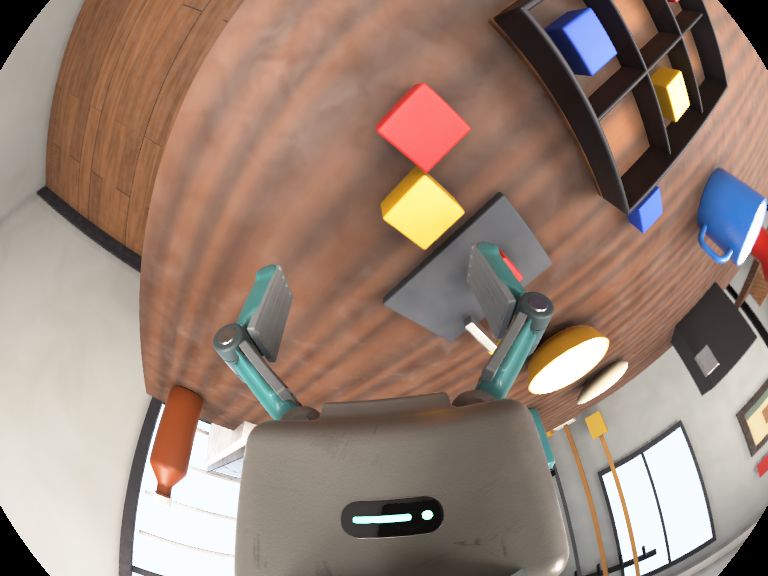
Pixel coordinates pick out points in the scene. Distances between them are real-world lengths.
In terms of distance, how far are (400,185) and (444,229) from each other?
42 mm

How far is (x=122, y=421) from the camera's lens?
2.133 feet

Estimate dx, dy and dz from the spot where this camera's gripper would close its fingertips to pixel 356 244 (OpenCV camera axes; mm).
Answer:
(-18, -25, 71)

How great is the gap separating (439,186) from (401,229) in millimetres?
38

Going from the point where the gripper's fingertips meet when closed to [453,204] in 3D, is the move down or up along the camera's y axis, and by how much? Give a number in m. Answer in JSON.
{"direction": "up", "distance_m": 0.045}

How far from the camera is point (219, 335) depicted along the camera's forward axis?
0.091m

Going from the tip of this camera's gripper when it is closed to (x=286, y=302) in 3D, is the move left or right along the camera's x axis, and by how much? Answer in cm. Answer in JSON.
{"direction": "left", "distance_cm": 4.7}

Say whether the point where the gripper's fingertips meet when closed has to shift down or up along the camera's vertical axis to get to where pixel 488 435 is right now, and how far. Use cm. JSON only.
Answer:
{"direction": "down", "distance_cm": 4.0}

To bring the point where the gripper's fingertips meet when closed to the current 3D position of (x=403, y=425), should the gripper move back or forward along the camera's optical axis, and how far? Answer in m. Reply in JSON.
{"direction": "back", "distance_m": 0.084}

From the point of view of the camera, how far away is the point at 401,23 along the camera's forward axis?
0.103m

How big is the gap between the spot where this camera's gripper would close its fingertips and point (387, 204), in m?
0.059

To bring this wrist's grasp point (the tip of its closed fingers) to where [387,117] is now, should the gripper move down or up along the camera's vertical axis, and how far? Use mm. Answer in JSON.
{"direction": "up", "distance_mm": 86}

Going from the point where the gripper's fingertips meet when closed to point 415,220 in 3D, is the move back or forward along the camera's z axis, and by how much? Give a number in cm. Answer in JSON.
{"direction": "forward", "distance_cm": 3.2}

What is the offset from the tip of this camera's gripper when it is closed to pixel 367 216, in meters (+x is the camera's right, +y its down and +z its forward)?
(-0.009, -0.044, 0.056)

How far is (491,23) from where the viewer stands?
9.7 cm

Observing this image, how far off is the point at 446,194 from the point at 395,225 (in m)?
0.039

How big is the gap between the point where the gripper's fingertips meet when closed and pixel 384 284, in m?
0.101

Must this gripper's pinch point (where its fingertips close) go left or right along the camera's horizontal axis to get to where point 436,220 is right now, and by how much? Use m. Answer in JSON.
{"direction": "right", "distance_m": 0.038}

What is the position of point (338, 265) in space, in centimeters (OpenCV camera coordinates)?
(-3.8, -1.9, 21.9)

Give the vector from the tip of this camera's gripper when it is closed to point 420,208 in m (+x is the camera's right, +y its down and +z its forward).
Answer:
(0.027, -0.042, 0.027)
